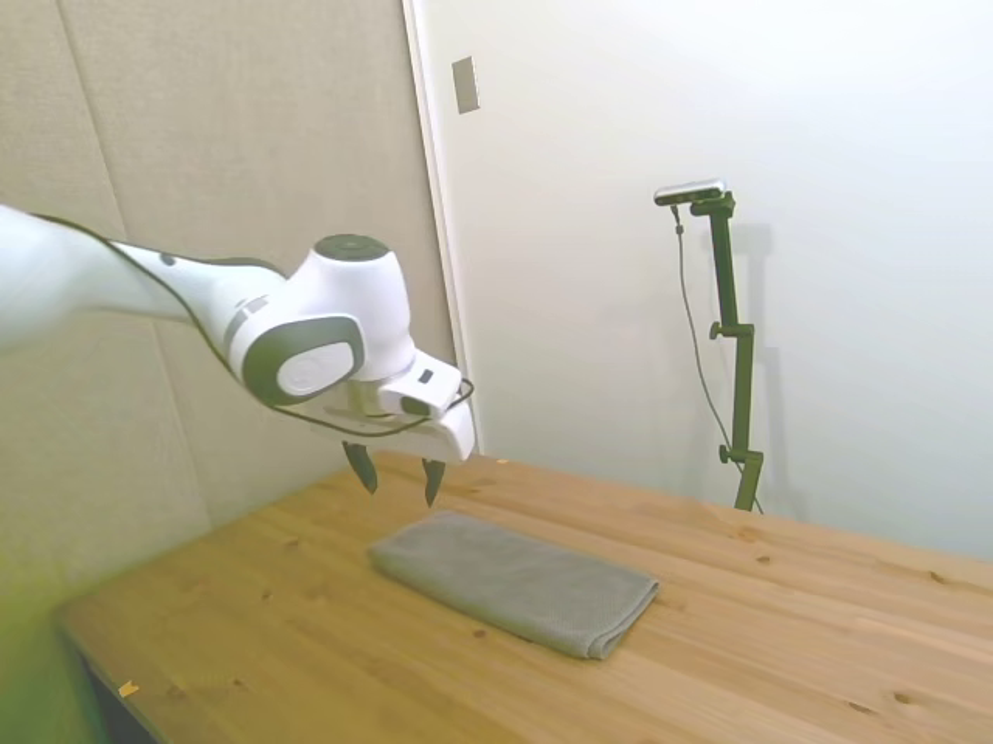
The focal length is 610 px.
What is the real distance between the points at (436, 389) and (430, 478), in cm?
13.9
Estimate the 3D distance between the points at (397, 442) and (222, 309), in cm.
23.2
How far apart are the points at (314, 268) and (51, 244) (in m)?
0.188
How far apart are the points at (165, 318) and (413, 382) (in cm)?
23.5
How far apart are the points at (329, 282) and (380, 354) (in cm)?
9.1
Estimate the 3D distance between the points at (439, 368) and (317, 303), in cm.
16.1
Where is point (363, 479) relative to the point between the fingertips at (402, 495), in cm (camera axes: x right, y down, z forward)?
-4.6, -2.2, -1.2
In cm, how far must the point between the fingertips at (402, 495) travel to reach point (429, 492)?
5.7
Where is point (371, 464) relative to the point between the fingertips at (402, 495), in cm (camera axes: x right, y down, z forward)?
-3.6, -4.2, -1.6
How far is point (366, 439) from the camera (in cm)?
69.2
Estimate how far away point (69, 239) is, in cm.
43.2
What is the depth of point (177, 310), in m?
0.558
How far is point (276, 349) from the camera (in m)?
0.504
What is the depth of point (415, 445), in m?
0.671
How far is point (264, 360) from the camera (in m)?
0.504
